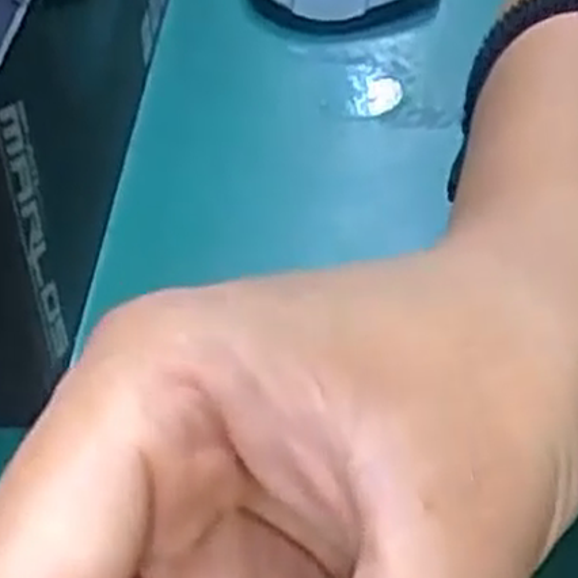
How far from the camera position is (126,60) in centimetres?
39.7

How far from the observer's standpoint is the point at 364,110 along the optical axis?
343 mm

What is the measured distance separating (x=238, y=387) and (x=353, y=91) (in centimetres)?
22.8

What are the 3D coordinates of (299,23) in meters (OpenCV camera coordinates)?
(0.004, -0.094, 0.373)

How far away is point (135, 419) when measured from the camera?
5.19 inches

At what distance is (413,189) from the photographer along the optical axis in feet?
1.02

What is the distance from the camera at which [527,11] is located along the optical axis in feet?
0.82

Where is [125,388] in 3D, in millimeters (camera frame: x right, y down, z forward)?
(-20, 12, 134)

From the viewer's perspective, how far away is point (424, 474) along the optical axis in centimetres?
13.2

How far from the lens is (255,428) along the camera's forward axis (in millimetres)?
137

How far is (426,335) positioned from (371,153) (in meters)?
0.19

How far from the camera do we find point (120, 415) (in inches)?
5.19

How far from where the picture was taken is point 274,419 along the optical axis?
137mm

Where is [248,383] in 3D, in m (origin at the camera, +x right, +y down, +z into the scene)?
(-0.005, 0.012, 0.137)
